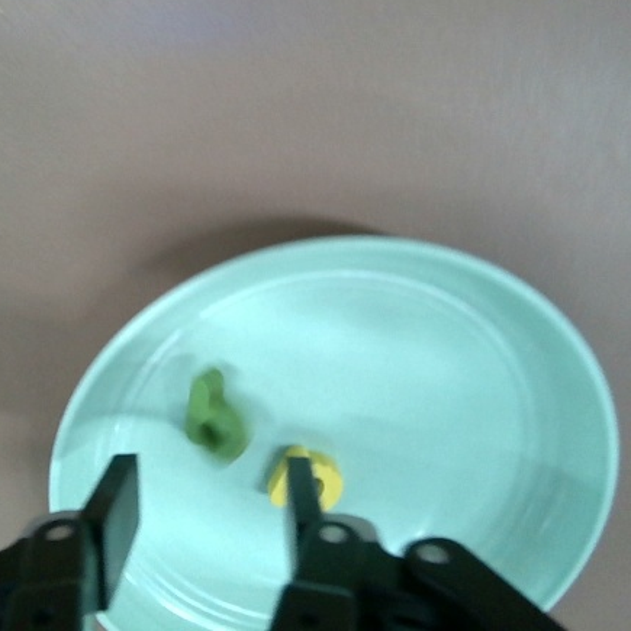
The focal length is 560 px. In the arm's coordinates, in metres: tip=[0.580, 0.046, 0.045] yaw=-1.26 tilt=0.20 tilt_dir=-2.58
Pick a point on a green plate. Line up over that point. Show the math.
Green plate: pixel (403, 359)
Spot straight below the gripper: (214, 419)
Offset right in the image ≈ 0.068 m
Offset up in the image ≈ 0.019 m
Image right, in the arm's axes = (cos(yaw), sin(yaw)) = (cos(-1.26), sin(-1.26)) = (0.306, -0.952)
Image up, in the arm's axes = (-sin(yaw), cos(yaw)) = (0.952, 0.306)
Move = offset right · image right + offset up · image up = 0.068 · (0.306, -0.952) + 0.019 · (0.952, 0.306) = (0.039, -0.059) m
Goal = tip + move = (0.580, 0.046) + (0.039, -0.059) = (0.619, -0.013) m
Distance to move = √(0.039² + (-0.059)²) = 0.071 m
Lined up before the move (within 0.02 m)? 0.071 ≥ 0.02, so no
